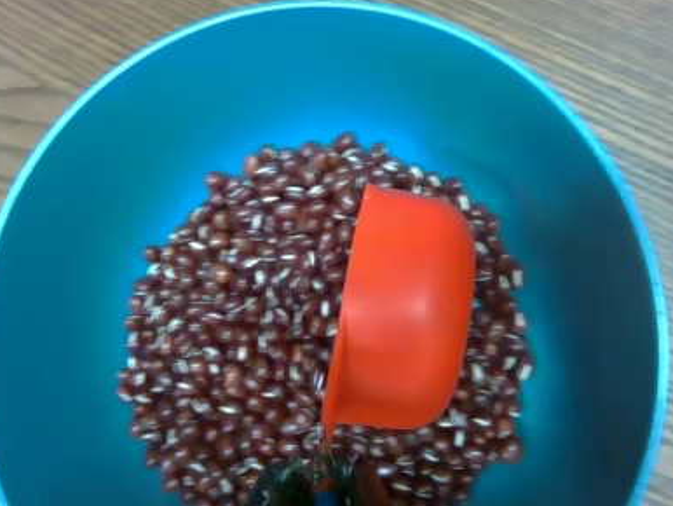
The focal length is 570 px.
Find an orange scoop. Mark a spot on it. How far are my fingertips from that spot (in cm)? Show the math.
Where the fingertips would meet: at (335, 495), depth ≈ 9.5 cm
Orange scoop: at (408, 273), depth ≈ 12.5 cm
Forward = object depth − fingertip depth = 12.5 − 9.5 = 3.0 cm
Right of the fingertips ≈ 1.6 cm
Down from the fingertips ≈ -3.8 cm
Total distance = √(forward² + right² + down²) = √(3.0² + 1.6² + (-3.8)²) = 5.1 cm
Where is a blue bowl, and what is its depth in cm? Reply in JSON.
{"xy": [290, 72], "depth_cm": 16.1}
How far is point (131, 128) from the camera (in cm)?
16.1
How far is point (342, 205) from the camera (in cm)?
18.2
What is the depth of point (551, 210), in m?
0.152
